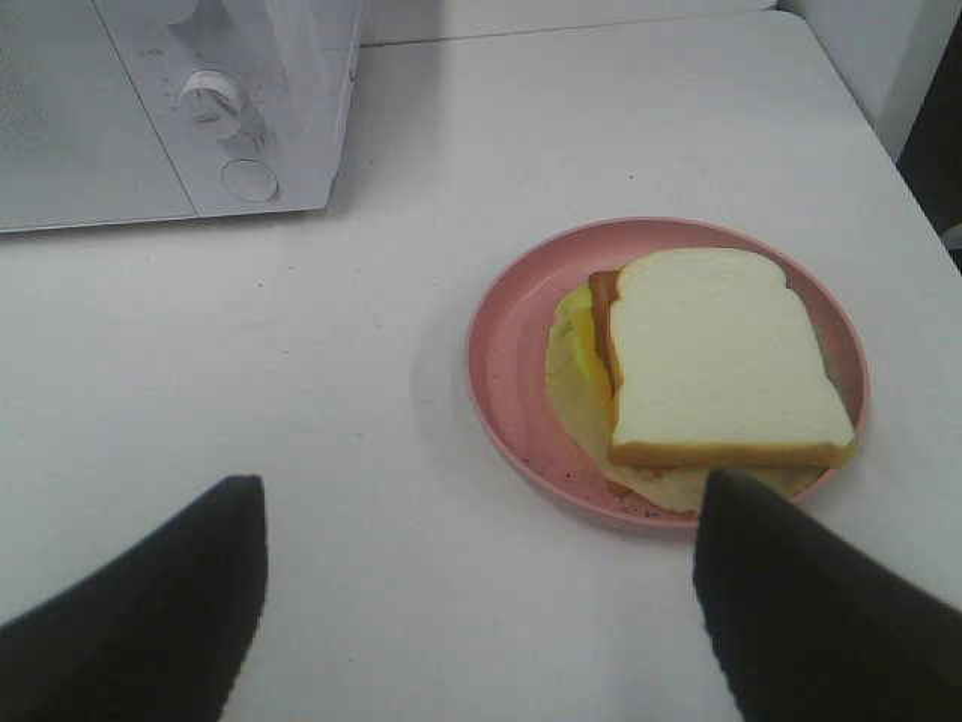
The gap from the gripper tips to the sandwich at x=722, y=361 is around 0.28 meters.
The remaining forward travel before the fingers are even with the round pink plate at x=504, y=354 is 0.30 meters.
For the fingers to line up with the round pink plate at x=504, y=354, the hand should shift 0.02 meters right.
